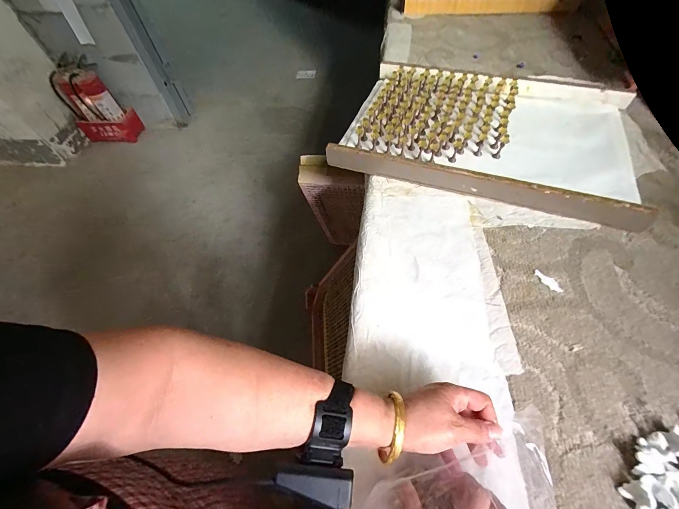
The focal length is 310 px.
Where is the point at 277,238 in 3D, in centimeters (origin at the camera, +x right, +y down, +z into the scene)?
(-32.3, -8.2, 160.4)

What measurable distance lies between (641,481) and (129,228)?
2.195 m

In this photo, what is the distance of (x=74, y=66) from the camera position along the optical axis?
5.713 ft

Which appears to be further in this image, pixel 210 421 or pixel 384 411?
pixel 384 411

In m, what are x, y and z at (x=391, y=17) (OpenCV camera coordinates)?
(0.188, -0.861, 1.112)

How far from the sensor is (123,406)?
0.695 ft

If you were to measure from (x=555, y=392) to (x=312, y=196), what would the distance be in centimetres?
82.3

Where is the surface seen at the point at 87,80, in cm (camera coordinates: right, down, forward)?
(-147.1, -101.2, 178.4)

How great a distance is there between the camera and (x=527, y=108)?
0.724 meters

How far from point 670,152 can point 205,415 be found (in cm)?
95.8

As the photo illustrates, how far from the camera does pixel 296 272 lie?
153.2 centimetres

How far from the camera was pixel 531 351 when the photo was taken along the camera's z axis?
43.9cm

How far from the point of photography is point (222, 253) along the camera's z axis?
161.8cm

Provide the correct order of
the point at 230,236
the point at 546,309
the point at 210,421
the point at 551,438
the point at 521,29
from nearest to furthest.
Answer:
the point at 210,421, the point at 551,438, the point at 546,309, the point at 521,29, the point at 230,236

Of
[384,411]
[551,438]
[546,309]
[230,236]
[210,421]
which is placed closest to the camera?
[210,421]

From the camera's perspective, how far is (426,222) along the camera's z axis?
1.914 ft

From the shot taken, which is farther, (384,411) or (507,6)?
(507,6)

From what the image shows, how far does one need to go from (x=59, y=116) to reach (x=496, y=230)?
2.613 meters

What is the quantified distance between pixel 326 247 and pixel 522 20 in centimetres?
113.5

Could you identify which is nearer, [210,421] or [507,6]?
[210,421]

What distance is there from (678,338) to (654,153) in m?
0.425

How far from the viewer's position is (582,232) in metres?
0.543

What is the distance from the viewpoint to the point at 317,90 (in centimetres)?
222.4
